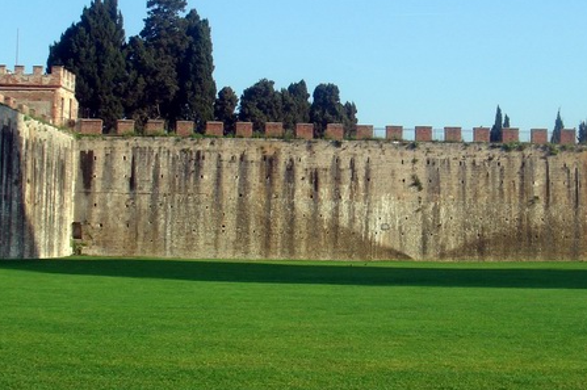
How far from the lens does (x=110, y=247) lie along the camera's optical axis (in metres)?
36.9

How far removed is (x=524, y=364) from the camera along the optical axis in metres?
8.80

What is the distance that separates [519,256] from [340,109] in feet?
101

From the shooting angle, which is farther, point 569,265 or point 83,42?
point 83,42

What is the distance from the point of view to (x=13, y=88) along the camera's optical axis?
38.5 m

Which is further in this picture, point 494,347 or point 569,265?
point 569,265

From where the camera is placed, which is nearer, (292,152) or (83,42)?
(292,152)

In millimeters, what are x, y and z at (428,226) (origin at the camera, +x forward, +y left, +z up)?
(37010, -4701, -1100)

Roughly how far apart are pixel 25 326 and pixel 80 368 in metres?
3.11

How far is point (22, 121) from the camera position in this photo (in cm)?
3218

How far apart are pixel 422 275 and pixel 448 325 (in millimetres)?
12738

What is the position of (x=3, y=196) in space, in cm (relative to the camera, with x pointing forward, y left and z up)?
(3032, 801, -2)

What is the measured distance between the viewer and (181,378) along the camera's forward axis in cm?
811

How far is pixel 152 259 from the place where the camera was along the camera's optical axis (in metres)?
33.6

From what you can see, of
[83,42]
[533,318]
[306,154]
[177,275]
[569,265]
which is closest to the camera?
[533,318]

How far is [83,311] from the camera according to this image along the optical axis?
13.3 metres

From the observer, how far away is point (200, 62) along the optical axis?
5284cm

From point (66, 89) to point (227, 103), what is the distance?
1716 cm

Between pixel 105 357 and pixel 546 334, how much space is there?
450cm

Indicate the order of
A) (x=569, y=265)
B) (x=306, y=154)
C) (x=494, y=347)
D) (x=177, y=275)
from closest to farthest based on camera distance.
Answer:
(x=494, y=347)
(x=177, y=275)
(x=569, y=265)
(x=306, y=154)

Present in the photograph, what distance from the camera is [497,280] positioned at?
71.7ft

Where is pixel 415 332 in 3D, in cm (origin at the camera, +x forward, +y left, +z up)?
(1111, -127, -143)

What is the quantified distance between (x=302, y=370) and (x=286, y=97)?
5176 centimetres
